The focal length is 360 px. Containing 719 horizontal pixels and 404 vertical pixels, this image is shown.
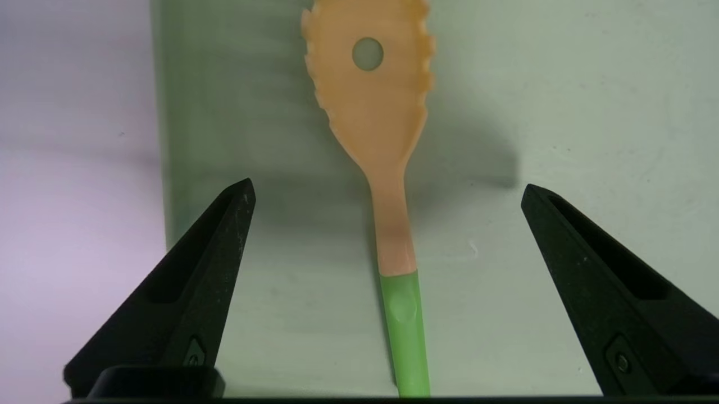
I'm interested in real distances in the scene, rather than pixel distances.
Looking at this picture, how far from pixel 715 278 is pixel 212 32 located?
0.223m

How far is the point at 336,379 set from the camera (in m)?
0.169

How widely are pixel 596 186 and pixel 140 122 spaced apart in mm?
169

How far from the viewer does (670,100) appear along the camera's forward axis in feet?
0.417

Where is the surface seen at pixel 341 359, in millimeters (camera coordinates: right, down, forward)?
(-8, 71, 164)

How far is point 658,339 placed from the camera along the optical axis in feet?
0.221

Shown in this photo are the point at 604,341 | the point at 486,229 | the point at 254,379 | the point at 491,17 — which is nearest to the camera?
the point at 604,341

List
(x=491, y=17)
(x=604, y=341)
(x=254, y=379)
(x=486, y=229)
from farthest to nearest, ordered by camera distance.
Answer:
(x=254, y=379) > (x=486, y=229) > (x=491, y=17) > (x=604, y=341)

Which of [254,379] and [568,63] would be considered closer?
[568,63]

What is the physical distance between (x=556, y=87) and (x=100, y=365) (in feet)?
0.479

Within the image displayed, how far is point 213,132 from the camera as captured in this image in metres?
0.126

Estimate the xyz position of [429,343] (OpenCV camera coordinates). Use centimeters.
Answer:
(3.2, 6.3, 16.3)

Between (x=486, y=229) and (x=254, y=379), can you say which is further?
(x=254, y=379)

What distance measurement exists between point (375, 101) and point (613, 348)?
0.090m

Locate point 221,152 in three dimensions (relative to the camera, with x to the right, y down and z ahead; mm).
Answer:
(-49, -18, 128)

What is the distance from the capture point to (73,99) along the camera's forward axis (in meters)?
0.121

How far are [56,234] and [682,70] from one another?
23.7 centimetres

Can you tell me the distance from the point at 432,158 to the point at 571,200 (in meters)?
0.058

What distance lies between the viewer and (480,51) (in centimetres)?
11.9

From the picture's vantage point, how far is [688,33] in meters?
0.119

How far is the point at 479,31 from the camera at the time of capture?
0.383 ft

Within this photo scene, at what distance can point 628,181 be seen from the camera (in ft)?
0.453

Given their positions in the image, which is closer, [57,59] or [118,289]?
[57,59]
